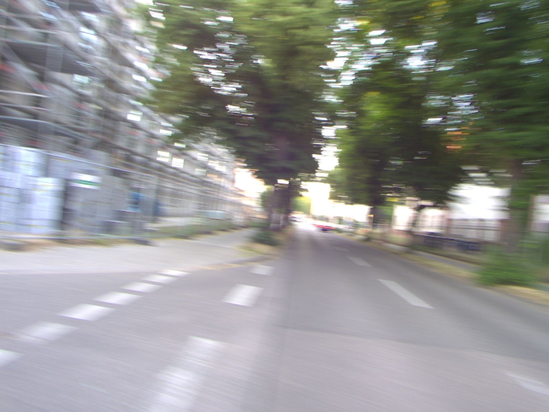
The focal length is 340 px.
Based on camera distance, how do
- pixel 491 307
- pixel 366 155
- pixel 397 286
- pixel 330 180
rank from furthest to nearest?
pixel 330 180 → pixel 366 155 → pixel 397 286 → pixel 491 307

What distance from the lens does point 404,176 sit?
21.4m

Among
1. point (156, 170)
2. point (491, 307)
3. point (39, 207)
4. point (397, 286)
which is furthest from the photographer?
point (156, 170)

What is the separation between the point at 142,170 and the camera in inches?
1197

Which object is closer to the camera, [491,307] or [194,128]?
[491,307]

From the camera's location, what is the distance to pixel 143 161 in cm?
2945

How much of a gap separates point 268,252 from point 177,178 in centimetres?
2752

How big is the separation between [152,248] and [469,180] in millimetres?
18562

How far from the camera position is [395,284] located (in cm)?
952

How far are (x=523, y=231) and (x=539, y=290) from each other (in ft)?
5.89

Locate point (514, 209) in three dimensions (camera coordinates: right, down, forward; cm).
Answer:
(773, 11, 1064)

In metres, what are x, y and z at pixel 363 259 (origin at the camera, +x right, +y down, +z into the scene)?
(4.48, 2.57, 16.78)

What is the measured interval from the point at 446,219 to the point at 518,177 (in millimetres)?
36935

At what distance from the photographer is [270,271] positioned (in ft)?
31.8

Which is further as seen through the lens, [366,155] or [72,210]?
[366,155]

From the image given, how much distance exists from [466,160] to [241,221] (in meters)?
15.9

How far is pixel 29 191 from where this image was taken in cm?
1204

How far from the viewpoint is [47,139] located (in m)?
17.1

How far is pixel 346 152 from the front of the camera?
95.7 feet

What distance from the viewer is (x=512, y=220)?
1071 centimetres

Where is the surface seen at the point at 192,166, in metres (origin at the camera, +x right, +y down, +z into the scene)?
(-10.29, -4.80, 43.35)

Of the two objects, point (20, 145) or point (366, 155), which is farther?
point (366, 155)

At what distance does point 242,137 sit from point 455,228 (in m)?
37.1
